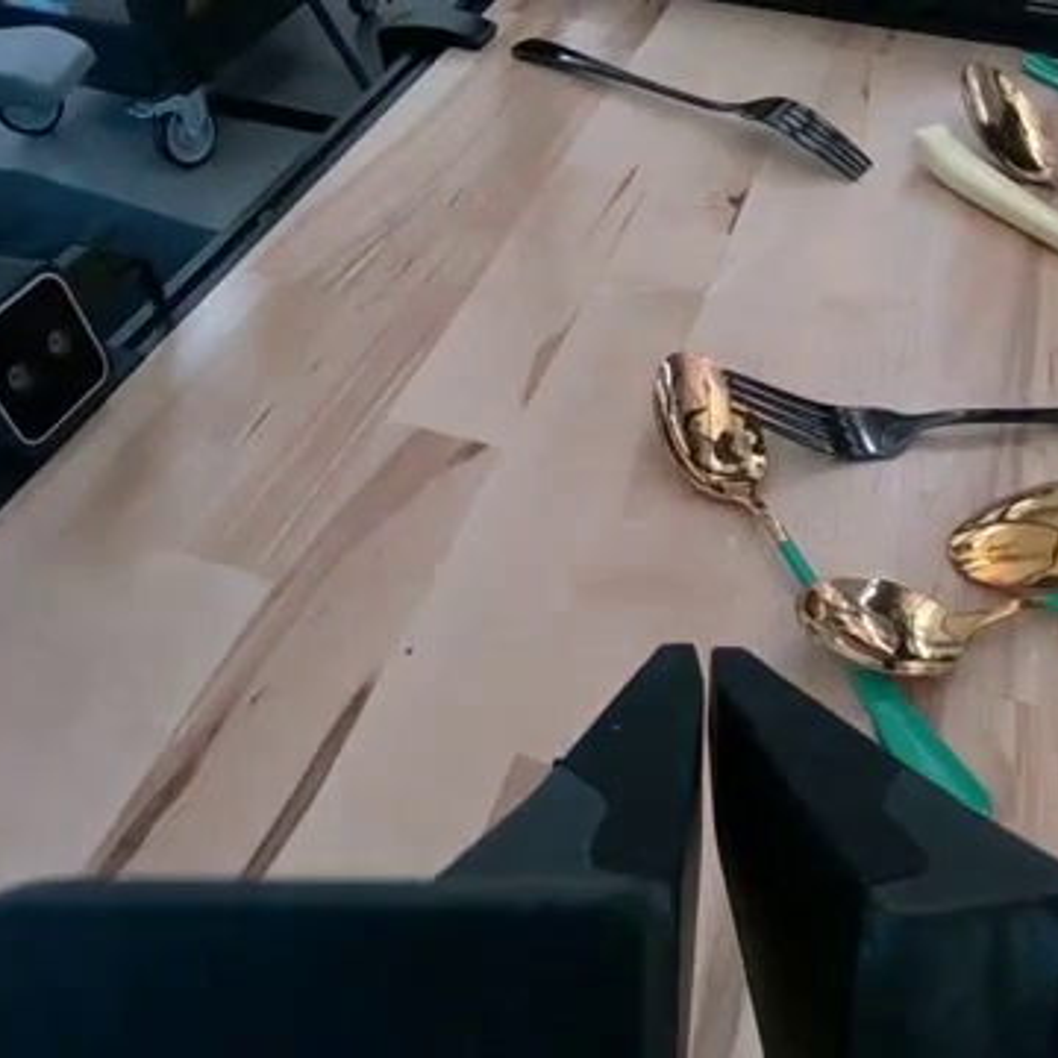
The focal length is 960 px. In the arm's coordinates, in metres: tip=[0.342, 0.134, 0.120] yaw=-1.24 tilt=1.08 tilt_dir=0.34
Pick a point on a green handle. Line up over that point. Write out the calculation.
Green handle: pixel (900, 724)
Going straight down, the gripper lands at: (678, 1011)
Offset right in the picture ≈ 0.062 m
Offset up in the picture ≈ 0.071 m
Picture right, in the arm's axes = (cos(yaw), sin(yaw)) = (cos(-1.24), sin(-1.24)) = (0.325, -0.946)
Picture up, in the arm's axes = (-sin(yaw), cos(yaw)) = (0.946, 0.325)
Move = offset right × picture right + offset up × picture up = 0.062 × (0.325, -0.946) + 0.071 × (0.946, 0.325) = (0.087, -0.036) m
Goal = tip + move = (0.342, 0.134) + (0.087, -0.036) = (0.429, 0.098) m
Distance to move = √(0.087² + (-0.036)²) = 0.094 m
Lined up before moving (within 0.02 m)? 0.094 ≥ 0.02, so no
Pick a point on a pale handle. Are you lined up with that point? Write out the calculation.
Pale handle: pixel (965, 174)
Going straight down, the gripper lands at: (678, 1011)
Offset right in the picture ≈ 0.142 m
Offset up in the picture ≈ 0.342 m
Picture right, in the arm's axes = (cos(yaw), sin(yaw)) = (cos(-1.24), sin(-1.24)) = (0.325, -0.946)
Picture up, in the arm's axes = (-sin(yaw), cos(yaw)) = (0.946, 0.325)
Move = offset right × picture right + offset up × picture up = 0.142 × (0.325, -0.946) + 0.342 × (0.946, 0.325) = (0.370, -0.023) m
Goal = tip + move = (0.342, 0.134) + (0.370, -0.023) = (0.712, 0.111) m
Distance to move = √(0.370² + (-0.023)²) = 0.371 m
Lined up (within 0.02 m)? 0.371 ≥ 0.02, so no
